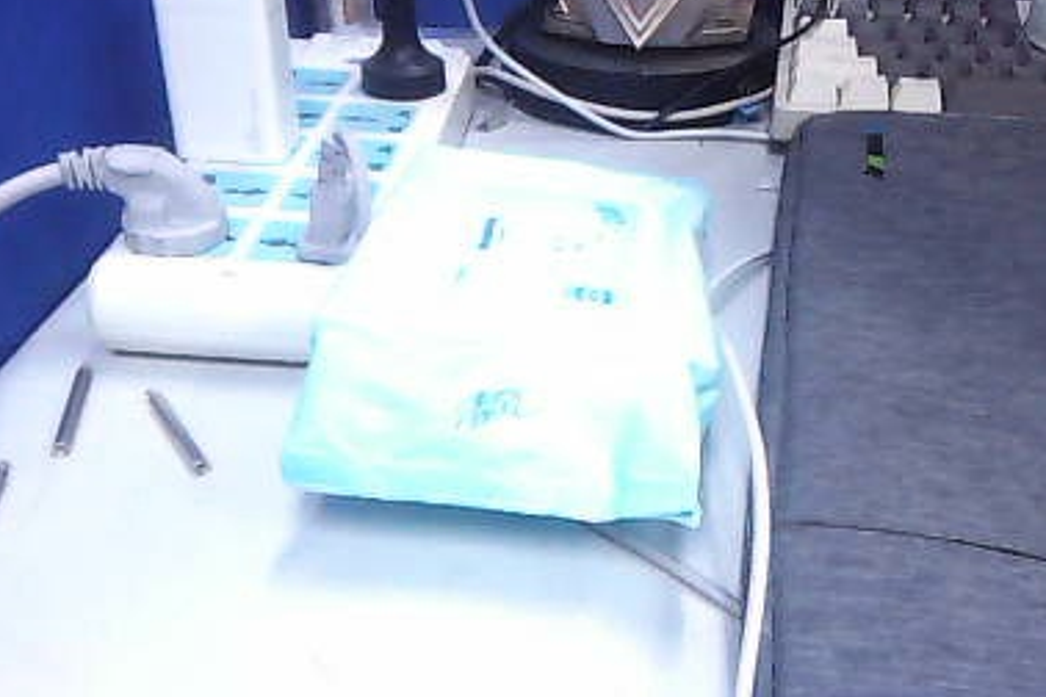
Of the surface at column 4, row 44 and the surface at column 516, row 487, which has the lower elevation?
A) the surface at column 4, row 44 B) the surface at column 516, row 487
B)
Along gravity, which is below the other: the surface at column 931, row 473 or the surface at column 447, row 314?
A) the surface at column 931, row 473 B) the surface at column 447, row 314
A)
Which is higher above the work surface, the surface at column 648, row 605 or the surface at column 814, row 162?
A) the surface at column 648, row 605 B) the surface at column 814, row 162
B)
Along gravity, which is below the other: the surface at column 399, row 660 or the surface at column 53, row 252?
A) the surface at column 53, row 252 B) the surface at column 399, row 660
B)
